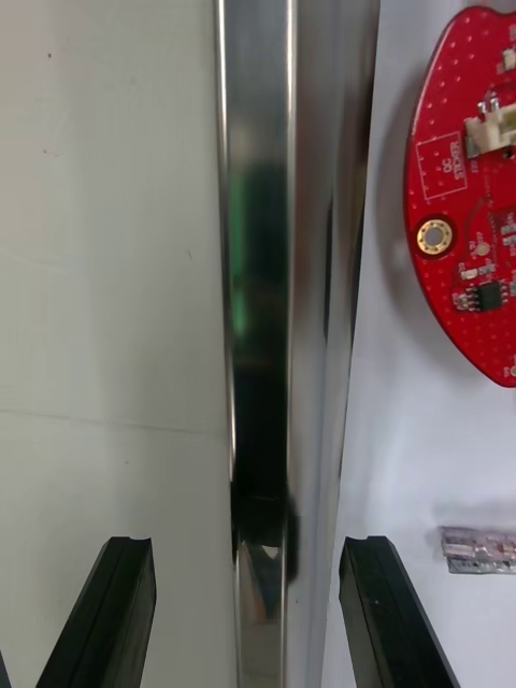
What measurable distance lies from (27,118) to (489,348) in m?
0.111

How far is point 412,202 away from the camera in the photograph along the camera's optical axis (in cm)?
7.2

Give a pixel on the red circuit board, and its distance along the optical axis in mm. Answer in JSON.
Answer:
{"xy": [473, 215], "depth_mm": 71}

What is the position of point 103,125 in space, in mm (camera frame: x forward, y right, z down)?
(93, -32, -48)

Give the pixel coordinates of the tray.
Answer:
(261,270)

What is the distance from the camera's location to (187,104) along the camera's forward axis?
0.088 m

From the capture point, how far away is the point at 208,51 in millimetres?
84

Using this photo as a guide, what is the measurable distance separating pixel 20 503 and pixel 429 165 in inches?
5.97

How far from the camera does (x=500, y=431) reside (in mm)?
95

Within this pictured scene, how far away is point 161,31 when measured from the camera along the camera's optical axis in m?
0.085

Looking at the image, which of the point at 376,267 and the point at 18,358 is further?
the point at 18,358

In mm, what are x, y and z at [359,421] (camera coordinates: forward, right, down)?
(101, 26, 19)

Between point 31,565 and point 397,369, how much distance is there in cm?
14.4

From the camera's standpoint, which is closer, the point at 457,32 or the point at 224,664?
the point at 457,32

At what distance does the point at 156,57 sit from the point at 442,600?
0.495 ft

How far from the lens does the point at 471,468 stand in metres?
0.100

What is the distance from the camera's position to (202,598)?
13.8cm

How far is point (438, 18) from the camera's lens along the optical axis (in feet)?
0.241

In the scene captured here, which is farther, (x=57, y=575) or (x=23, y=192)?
(x=57, y=575)
